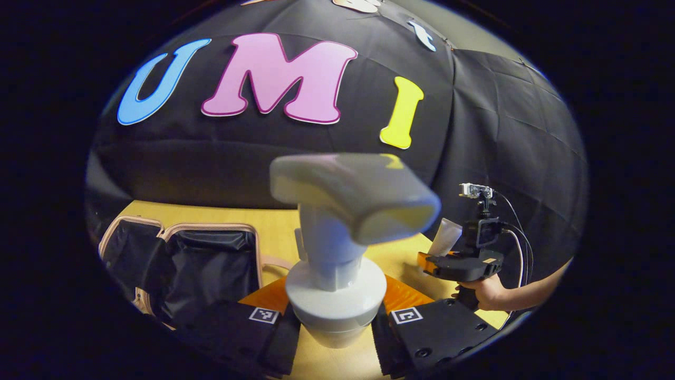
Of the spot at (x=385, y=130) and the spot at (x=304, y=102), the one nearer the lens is the spot at (x=304, y=102).
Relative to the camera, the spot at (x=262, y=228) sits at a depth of 43.7 cm.
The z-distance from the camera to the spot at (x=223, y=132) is 31.9 cm.
